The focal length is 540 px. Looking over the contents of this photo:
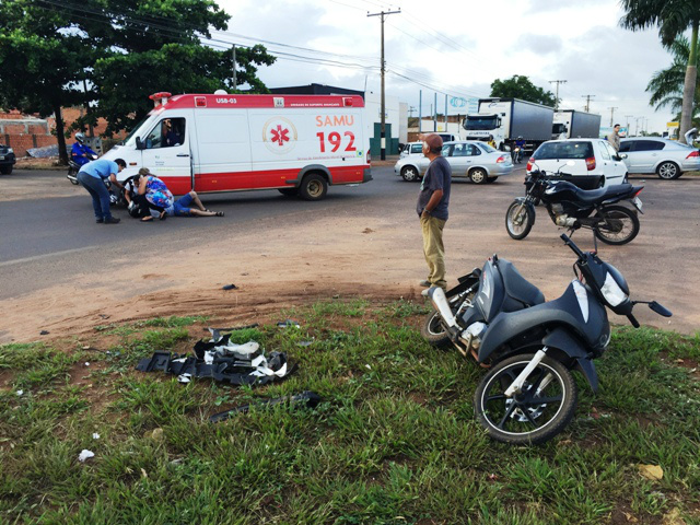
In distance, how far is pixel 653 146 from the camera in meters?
21.2

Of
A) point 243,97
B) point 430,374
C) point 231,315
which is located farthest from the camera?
point 243,97

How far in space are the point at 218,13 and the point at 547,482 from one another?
3020 cm

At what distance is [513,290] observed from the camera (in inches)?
150

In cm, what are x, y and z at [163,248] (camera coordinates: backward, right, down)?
(-895, -309, -23)

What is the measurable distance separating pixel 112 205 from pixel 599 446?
537 inches

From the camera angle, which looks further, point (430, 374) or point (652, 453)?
point (430, 374)

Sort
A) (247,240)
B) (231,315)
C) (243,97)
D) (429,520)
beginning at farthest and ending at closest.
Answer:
(243,97) > (247,240) > (231,315) > (429,520)

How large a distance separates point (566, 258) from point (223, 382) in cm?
593

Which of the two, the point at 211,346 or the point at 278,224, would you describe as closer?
the point at 211,346

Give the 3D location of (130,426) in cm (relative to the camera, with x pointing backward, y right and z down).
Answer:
(-322, -131, 98)

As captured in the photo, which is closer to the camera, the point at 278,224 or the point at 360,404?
the point at 360,404

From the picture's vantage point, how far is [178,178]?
525 inches

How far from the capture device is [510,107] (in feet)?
114

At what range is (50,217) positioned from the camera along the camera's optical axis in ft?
39.9

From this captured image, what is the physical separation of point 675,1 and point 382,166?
1697cm

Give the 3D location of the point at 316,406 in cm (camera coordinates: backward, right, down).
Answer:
(-349, -22, 93)

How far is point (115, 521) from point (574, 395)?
242 centimetres

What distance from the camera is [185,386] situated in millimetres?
3666

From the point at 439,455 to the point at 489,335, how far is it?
822mm

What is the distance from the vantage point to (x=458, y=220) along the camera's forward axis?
460 inches

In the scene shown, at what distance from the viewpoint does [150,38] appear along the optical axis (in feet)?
88.6

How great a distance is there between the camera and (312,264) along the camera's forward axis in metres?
7.73
